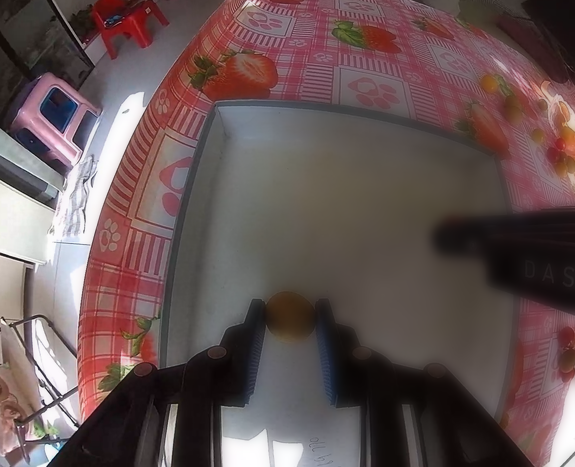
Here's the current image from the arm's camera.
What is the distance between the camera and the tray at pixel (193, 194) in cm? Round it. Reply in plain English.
It's 12 cm away.

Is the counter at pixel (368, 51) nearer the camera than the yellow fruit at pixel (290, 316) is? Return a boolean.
False

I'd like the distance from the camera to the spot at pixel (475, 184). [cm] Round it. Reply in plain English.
It's about 16 cm away.

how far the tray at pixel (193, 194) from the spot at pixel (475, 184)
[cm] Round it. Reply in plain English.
About 21 cm, straight-line.

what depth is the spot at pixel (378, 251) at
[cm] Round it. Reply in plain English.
Roughly 14 cm.

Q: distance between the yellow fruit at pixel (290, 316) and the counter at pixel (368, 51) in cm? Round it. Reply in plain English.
27 cm or so.

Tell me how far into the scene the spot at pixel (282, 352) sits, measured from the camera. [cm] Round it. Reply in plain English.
It's about 13 cm away.

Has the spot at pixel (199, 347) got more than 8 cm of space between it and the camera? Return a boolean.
True

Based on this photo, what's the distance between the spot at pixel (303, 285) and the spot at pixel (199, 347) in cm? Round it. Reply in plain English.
About 7 cm, straight-line.

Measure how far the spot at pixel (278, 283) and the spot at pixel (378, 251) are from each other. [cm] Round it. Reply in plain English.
roughly 6 cm

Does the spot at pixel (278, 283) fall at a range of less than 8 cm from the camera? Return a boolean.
False

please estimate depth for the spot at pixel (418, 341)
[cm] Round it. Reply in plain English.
It's roughly 13 cm from the lens.

